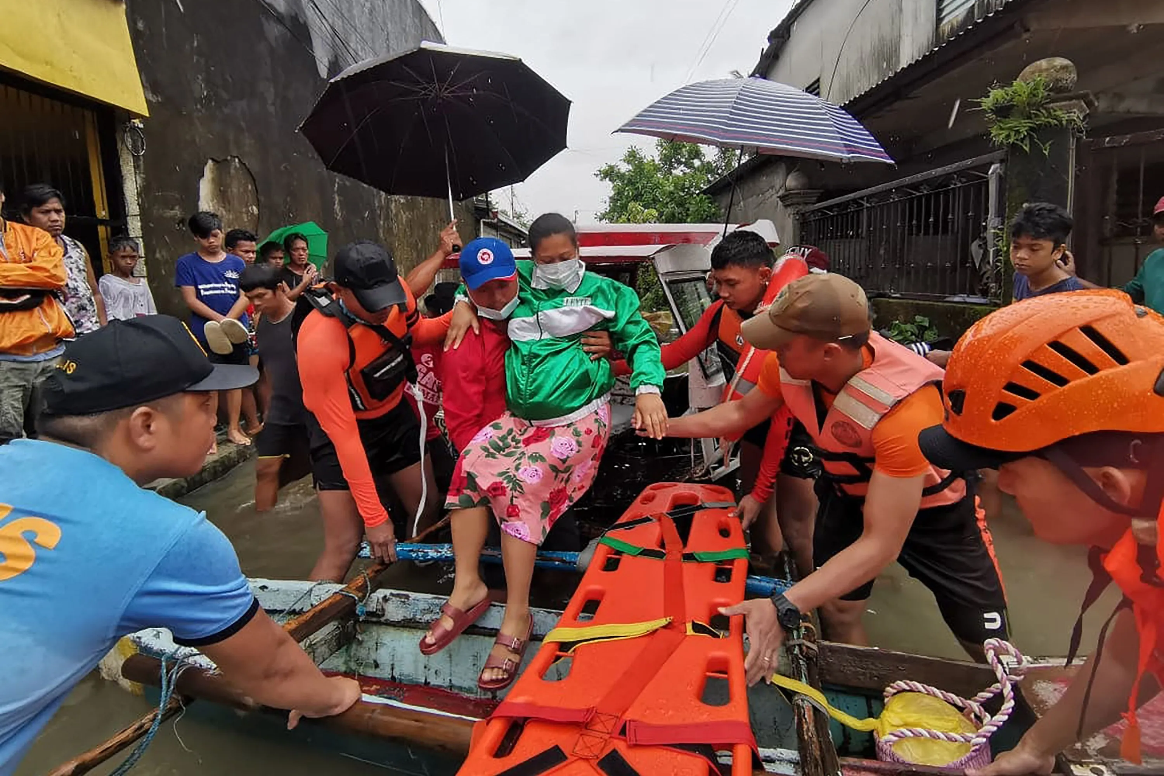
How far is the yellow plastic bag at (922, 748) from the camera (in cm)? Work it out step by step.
Edge pixels: (882, 711), (969, 750)
Real size ≈ 27.8 cm
Apparent size = √((969 − 882)² + (750 − 711)²) = 95 px
Focal length ≈ 680 px
Distance from the camera = focal length × real size / apparent size = 680 × 27.8 / 95 = 199.0 cm
